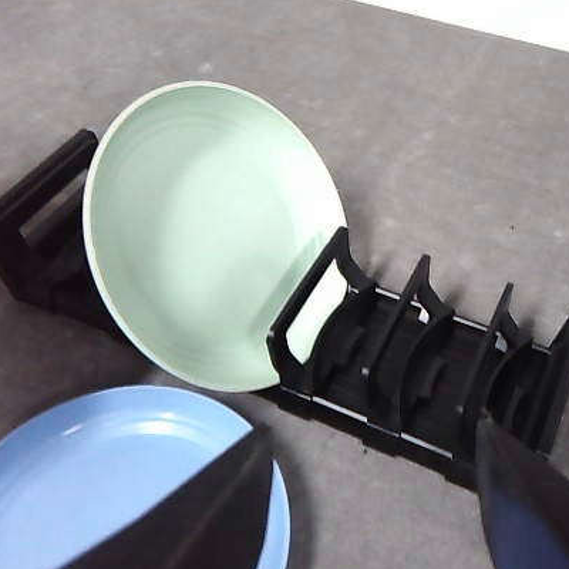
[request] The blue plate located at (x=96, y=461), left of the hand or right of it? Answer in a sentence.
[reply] For alignment with the blue plate located at (x=96, y=461), the direction of travel is left.
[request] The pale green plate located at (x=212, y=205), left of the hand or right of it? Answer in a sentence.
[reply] For alignment with the pale green plate located at (x=212, y=205), the direction of travel is left.
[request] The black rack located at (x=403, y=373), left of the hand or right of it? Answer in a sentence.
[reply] For alignment with the black rack located at (x=403, y=373), the direction of travel is right.
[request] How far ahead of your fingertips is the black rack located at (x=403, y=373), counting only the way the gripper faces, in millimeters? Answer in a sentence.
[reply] Along the gripper's pointing direction, the black rack located at (x=403, y=373) lies ahead of the fingertips by 270 mm.
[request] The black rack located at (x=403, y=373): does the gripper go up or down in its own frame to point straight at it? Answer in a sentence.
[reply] In gripper coordinates, the vertical direction toward the black rack located at (x=403, y=373) is down.
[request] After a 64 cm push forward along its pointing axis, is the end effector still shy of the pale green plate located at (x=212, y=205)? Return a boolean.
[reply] false
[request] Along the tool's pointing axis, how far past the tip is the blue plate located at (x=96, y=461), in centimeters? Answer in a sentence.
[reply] To be level with the blue plate located at (x=96, y=461), the gripper must still advance 23 cm.
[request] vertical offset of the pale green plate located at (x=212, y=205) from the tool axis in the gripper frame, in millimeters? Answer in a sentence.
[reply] For the arm to point straight at the pale green plate located at (x=212, y=205), its up/down shift in the tool frame is 31 mm down.
